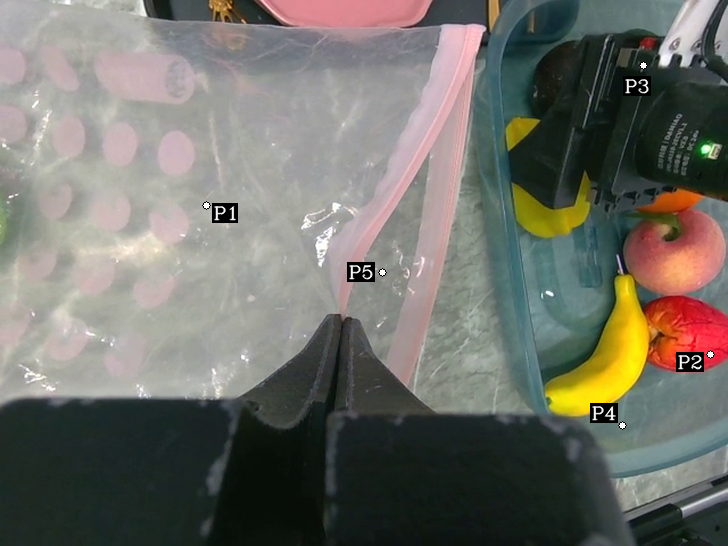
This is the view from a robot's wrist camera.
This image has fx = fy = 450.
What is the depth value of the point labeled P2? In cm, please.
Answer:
36.3 centimeters
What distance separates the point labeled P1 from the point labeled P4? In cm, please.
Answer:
41.6 centimeters
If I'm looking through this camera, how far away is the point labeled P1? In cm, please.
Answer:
31.2 centimeters
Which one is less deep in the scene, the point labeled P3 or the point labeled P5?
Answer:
The point labeled P3
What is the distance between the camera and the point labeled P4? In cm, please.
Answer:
41.5 centimeters
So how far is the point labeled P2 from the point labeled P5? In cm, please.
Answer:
28.0 centimeters
